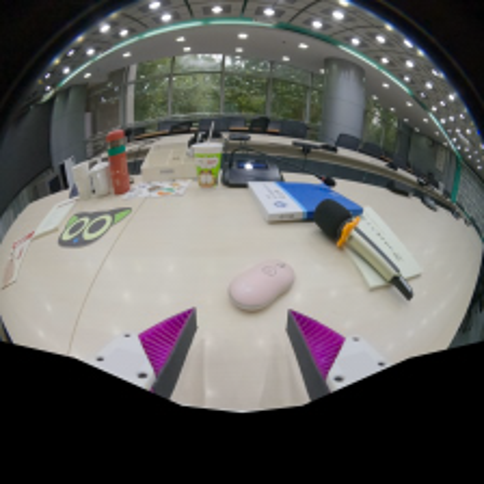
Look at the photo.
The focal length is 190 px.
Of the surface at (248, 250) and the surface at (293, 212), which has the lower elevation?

The surface at (248, 250).

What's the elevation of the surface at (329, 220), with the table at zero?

5.1 cm.

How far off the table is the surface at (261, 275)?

3.0 cm.

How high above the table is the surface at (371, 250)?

4.2 cm.

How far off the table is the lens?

21.5 cm.

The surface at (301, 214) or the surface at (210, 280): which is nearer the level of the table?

The surface at (210, 280).

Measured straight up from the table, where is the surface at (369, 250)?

3.9 cm.

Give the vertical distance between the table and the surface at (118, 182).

4.5 cm.

